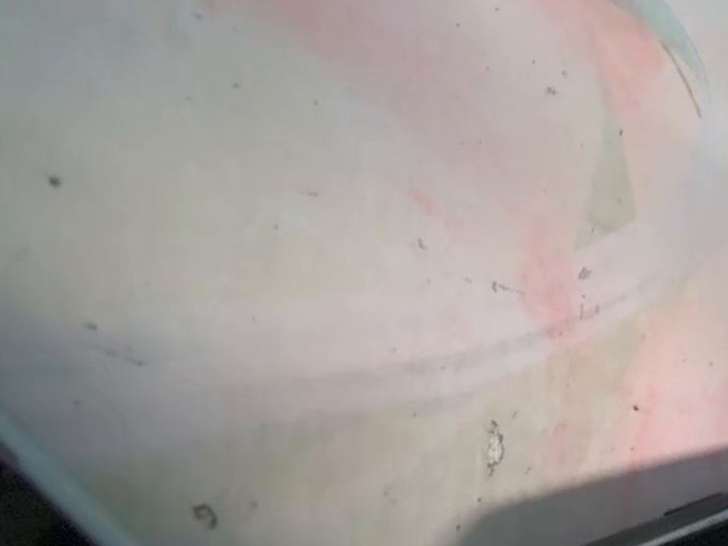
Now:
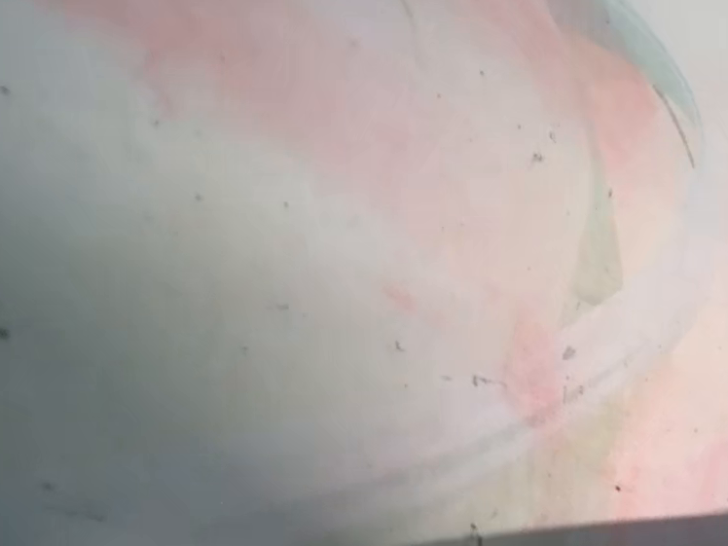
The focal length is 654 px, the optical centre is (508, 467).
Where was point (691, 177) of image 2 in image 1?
[698, 128]
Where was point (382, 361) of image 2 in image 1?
[406, 256]
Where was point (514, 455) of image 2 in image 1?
[533, 361]
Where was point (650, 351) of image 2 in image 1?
[664, 283]
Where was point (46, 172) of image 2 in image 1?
[98, 46]
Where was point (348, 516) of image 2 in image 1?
[374, 395]
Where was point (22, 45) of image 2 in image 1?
out of view
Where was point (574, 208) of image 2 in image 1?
[587, 142]
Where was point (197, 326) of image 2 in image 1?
[233, 200]
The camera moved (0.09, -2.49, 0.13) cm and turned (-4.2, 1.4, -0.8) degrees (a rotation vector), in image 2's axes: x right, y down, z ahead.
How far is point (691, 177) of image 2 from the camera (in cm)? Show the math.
Same point in image 1: (698, 128)
Lens distortion: small, but non-square pixels can throw off triangulation
Estimated depth: about 15.3 cm
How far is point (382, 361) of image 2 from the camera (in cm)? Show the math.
Same point in image 1: (406, 256)
Lens distortion: small, but non-square pixels can throw off triangulation
Estimated depth: about 10.3 cm
